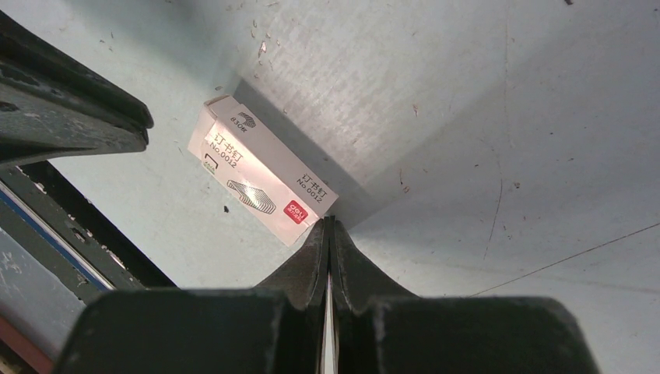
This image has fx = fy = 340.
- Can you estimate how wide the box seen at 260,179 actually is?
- 3.0 centimetres
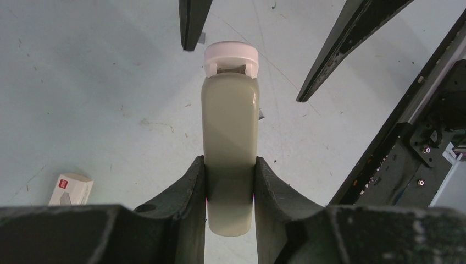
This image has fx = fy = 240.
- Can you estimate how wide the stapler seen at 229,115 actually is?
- 2.7 centimetres
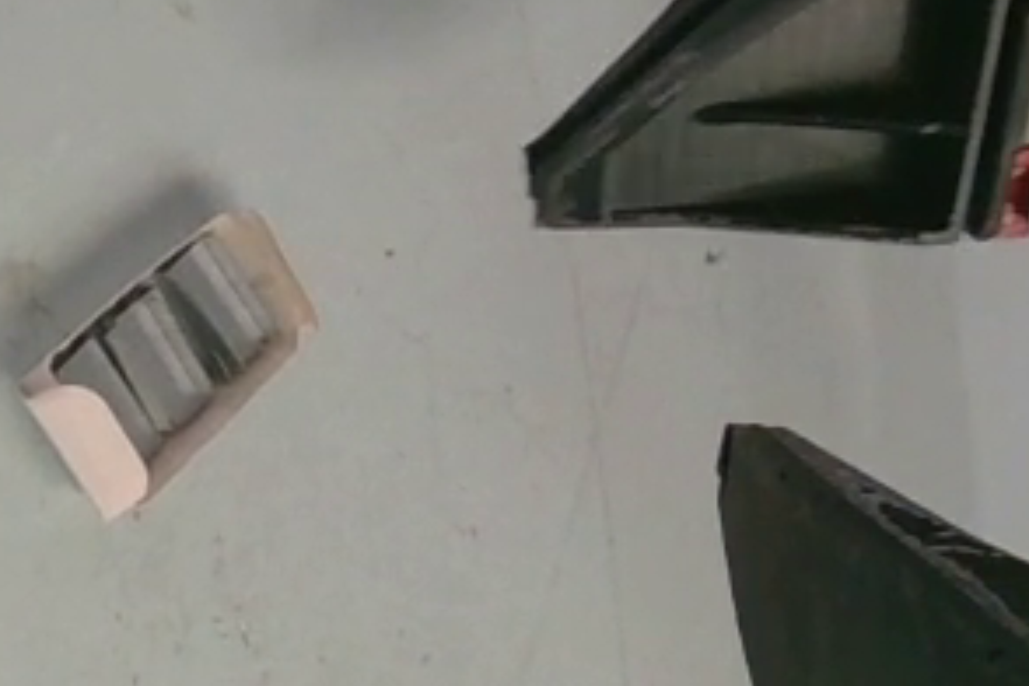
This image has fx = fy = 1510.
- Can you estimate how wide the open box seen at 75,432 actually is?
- 3.4 centimetres
